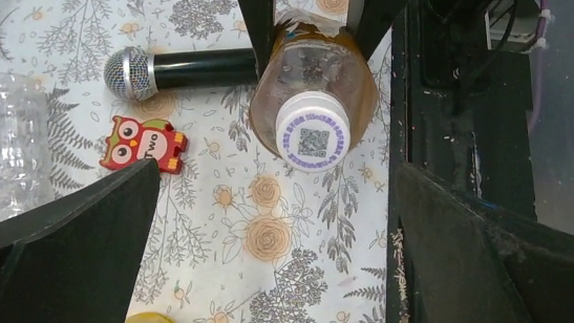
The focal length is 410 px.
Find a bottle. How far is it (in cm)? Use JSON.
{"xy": [314, 102], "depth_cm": 16.1}
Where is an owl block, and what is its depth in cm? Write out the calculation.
Pixel: (134, 141)
Endpoints: (106, 141), (185, 149)
Apparent size = √((185 − 106)² + (149 − 141)²) = 79 px
Real size ≈ 7.2 cm
Depth = focal length × real size ÷ apparent size = 410 × 7.2 ÷ 79 = 37.4 cm
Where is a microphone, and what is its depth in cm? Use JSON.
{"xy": [136, 72], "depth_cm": 36.3}
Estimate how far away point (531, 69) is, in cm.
43.3
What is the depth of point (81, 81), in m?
0.409
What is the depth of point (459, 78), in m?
0.419
